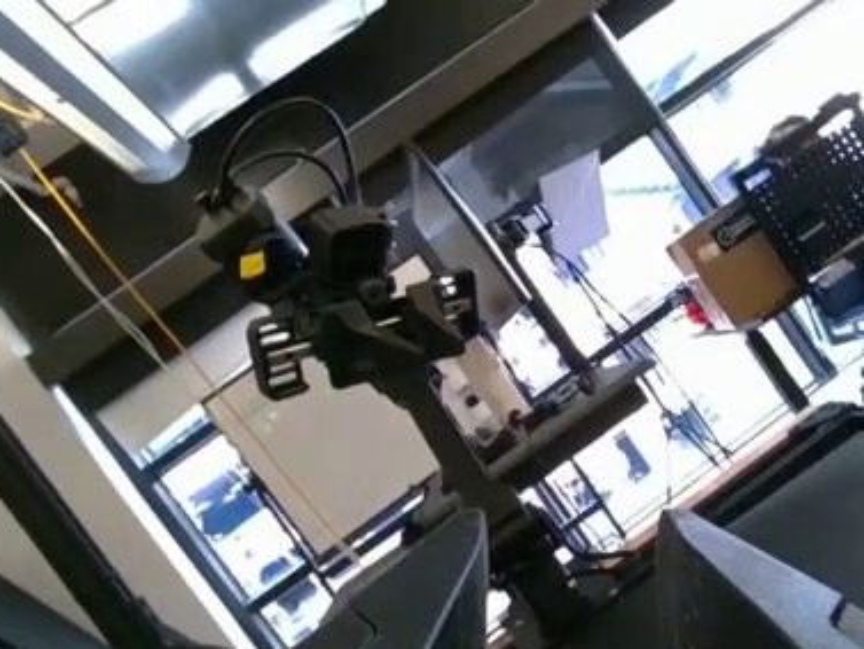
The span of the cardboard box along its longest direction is 0.38 meters.
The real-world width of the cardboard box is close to 0.27 meters.
